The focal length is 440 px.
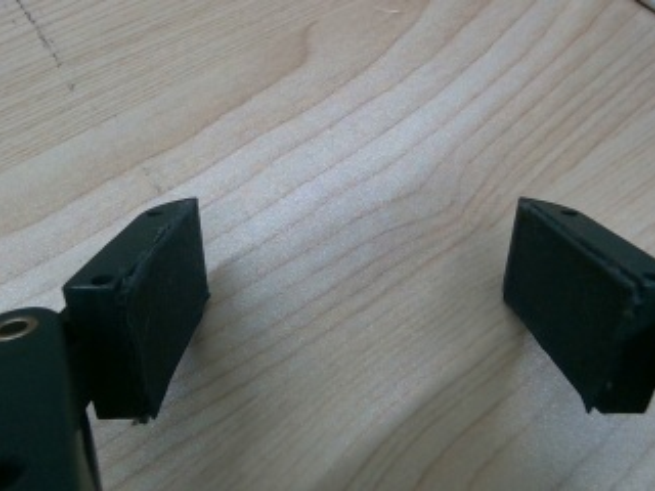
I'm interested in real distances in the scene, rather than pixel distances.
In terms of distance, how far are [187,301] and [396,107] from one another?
79 millimetres

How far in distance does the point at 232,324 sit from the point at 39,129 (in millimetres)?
78

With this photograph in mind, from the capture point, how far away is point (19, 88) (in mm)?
126

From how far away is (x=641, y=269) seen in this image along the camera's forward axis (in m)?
0.060

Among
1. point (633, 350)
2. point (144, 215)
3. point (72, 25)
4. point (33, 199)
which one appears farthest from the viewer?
point (72, 25)

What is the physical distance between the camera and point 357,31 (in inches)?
5.40

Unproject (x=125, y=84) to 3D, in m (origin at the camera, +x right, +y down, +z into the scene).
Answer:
(-0.058, -0.046, 0.127)

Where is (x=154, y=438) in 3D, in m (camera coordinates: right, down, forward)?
(-0.035, 0.039, 0.089)

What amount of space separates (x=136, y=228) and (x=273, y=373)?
0.041 metres

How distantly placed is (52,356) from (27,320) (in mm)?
10

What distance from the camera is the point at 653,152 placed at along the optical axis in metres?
0.120

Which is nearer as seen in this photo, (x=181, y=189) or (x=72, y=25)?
(x=181, y=189)

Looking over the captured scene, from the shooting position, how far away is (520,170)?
0.117 m

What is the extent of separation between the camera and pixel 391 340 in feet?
0.322

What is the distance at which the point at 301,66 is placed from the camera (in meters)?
0.131

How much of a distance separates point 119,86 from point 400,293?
0.323ft

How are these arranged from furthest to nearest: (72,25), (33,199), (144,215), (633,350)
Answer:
(72,25) > (33,199) > (144,215) > (633,350)

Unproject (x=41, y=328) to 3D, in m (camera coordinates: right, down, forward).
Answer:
(-0.040, 0.012, 0.062)

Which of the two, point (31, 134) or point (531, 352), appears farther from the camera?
point (31, 134)

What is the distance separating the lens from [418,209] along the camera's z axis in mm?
112

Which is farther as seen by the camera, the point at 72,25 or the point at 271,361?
the point at 72,25

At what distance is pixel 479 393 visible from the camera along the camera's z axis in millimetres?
94
